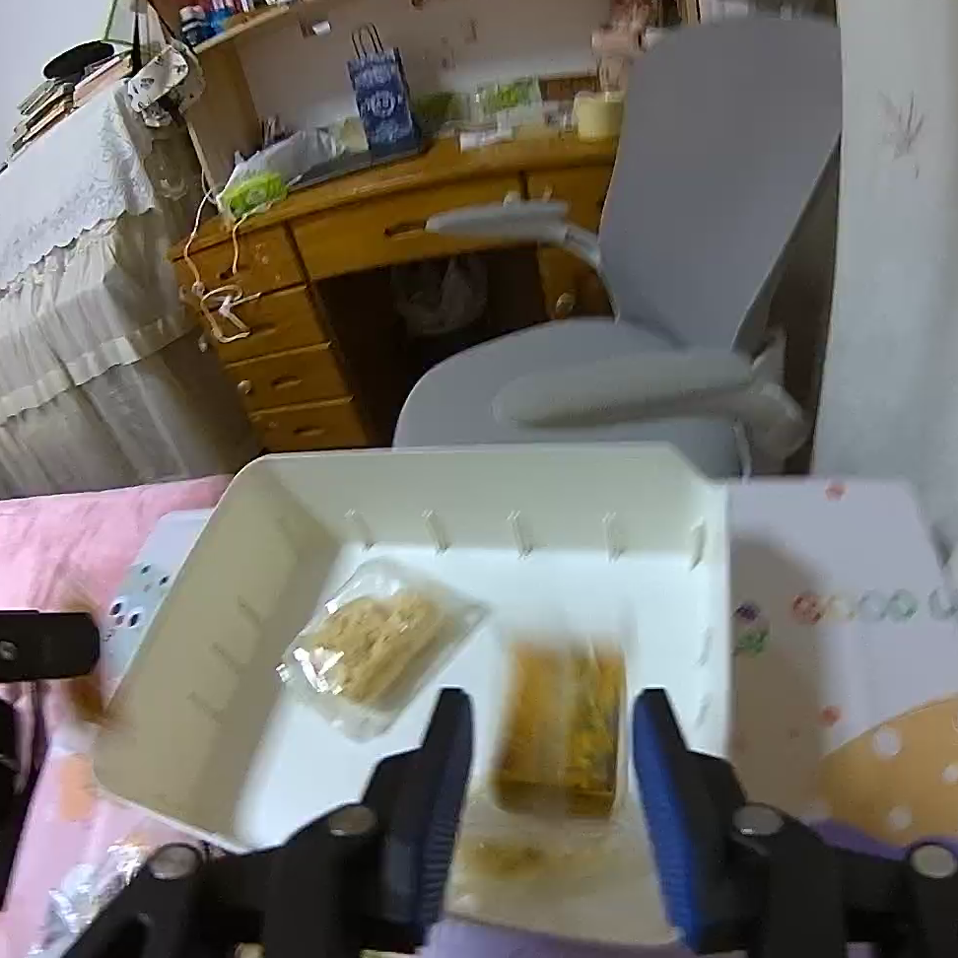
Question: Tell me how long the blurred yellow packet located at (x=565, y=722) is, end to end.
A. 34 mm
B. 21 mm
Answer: A. 34 mm

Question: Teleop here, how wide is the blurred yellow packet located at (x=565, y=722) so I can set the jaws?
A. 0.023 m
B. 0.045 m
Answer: A. 0.023 m

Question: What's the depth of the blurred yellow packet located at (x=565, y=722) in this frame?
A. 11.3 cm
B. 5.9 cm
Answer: A. 11.3 cm

